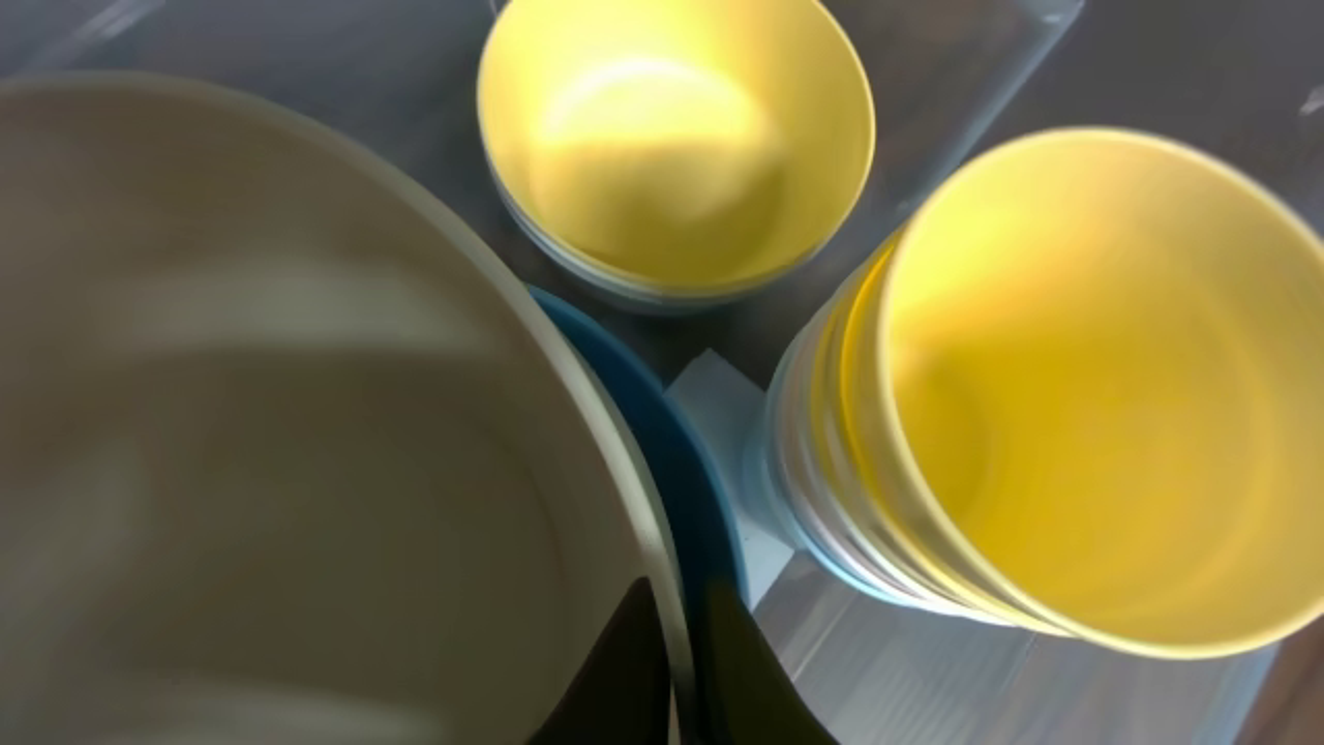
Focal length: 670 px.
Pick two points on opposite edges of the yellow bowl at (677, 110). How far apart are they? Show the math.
True span ~ 11.3 cm
Opposite edges: (487, 147), (871, 147)
Span in the image = 871 - 487 = 384 px
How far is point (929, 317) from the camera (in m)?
0.168
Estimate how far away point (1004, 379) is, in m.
0.169
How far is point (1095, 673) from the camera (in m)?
0.243
